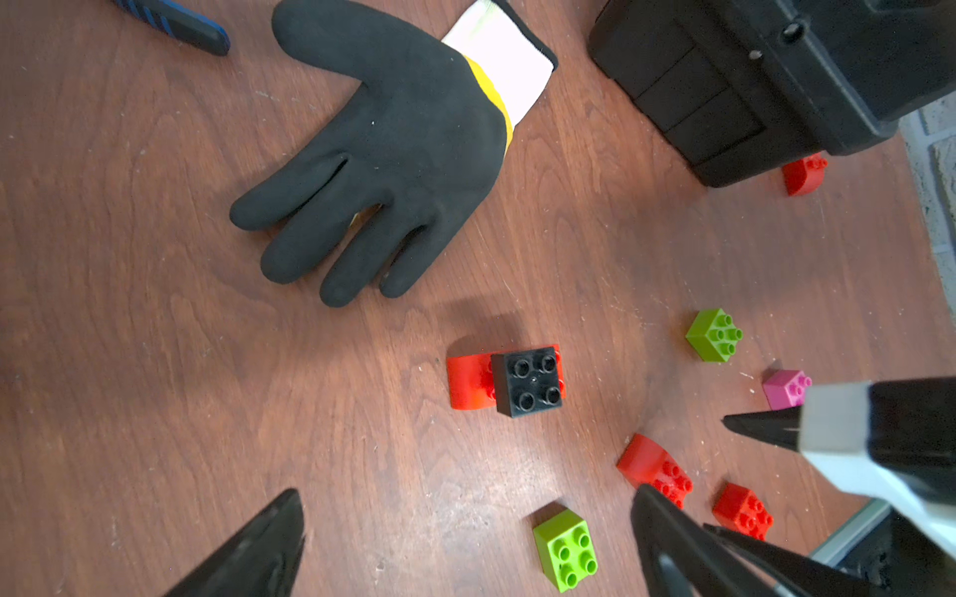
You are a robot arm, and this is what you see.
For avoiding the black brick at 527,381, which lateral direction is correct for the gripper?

left

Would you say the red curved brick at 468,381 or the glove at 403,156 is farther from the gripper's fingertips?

the glove

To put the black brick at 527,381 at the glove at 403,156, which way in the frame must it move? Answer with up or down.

up

